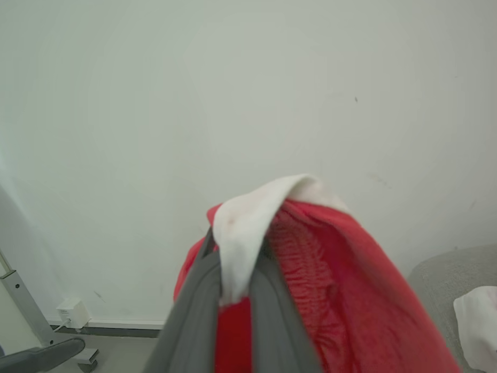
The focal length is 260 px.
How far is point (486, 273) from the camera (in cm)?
33.6
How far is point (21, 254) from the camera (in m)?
0.945
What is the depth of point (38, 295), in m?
1.006
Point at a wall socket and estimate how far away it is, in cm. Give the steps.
Position in the image: (72, 312)
Edge pixels: (67, 299), (79, 329)
Span in pixels = sqrt((79 - 67)^2 + (329 - 299)^2) = 32 px
True span: about 11.6 cm
Distance from the camera = focal length * true span / span in pixels = 260 * 11.6 / 32 = 94.2 cm
